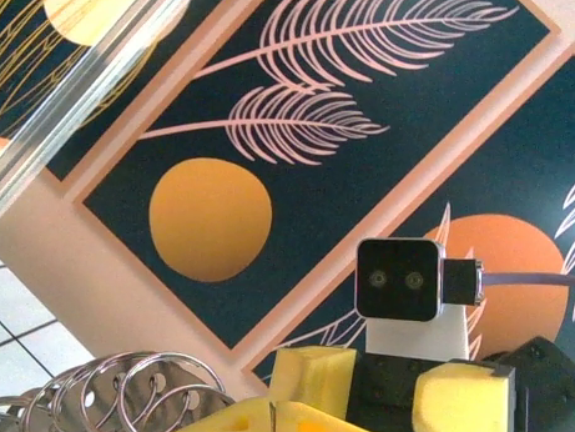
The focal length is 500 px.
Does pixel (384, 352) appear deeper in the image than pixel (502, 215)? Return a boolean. false
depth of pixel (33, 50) It's roughly 57.9 centimetres from the lens.
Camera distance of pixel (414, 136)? Approximately 68.5 centimetres.
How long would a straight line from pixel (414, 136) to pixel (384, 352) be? My estimate is 48.7 centimetres.
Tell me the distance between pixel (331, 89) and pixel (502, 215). The distance is about 28.8 centimetres.
